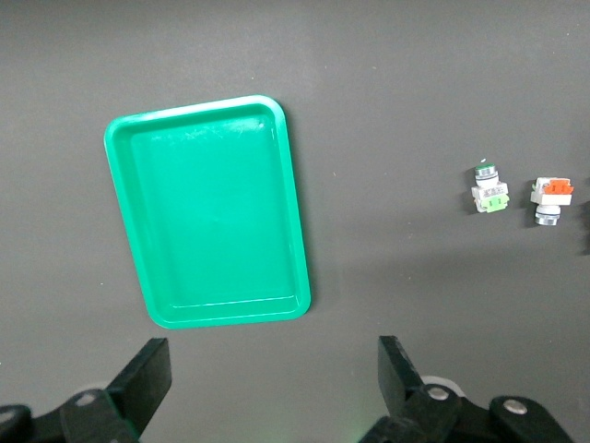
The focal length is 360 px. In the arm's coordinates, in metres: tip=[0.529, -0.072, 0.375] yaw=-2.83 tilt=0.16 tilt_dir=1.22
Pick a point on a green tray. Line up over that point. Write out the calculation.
Green tray: at (204, 180)
Where the gripper would land: (316, 211)
Gap right in the image ≈ -0.169 m
Gap up in the image ≈ 0.050 m
Image right, in the arm's axes = (cos(yaw), sin(yaw)) = (cos(-2.83), sin(-2.83)) = (-0.952, -0.307)
Image up, in the arm's axes = (-sin(yaw), cos(yaw)) = (0.307, -0.952)
Move = gap right × image right + gap up × image up = -0.169 × (-0.952, -0.307) + 0.050 × (0.307, -0.952) = (0.176, 0.004) m
Target = tip + move = (0.529, -0.072) + (0.176, 0.004) = (0.705, -0.068) m
Distance to move = √(0.176² + 0.004²) = 0.176 m
Already lined up (within 0.02 m)? 0.176 ≥ 0.02, so no
